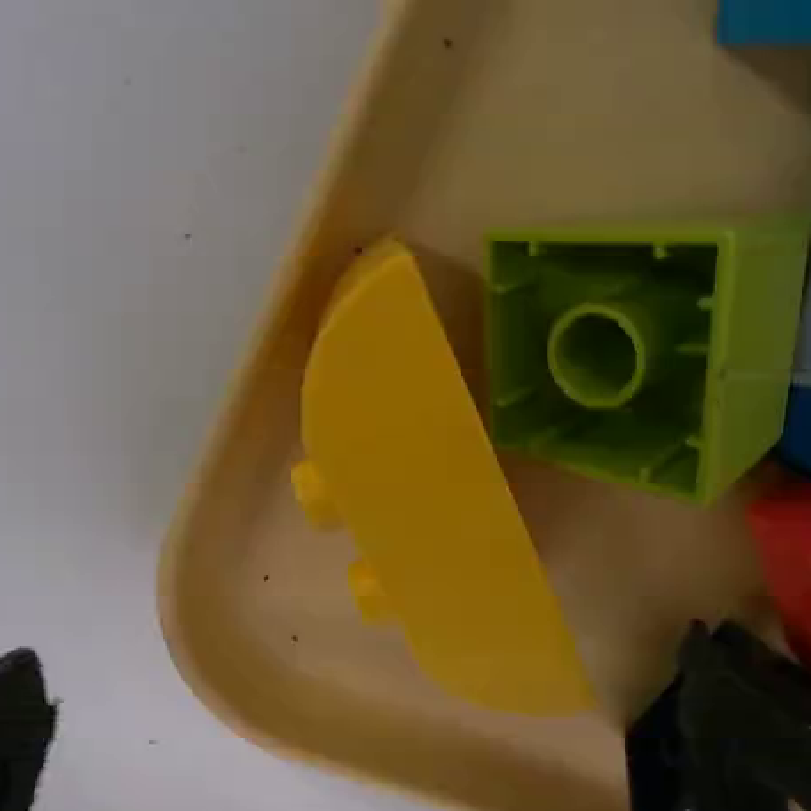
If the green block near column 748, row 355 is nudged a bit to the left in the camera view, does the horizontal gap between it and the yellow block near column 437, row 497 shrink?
yes
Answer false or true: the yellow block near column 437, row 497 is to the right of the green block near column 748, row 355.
false
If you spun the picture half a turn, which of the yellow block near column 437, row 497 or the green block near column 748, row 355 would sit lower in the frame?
the green block
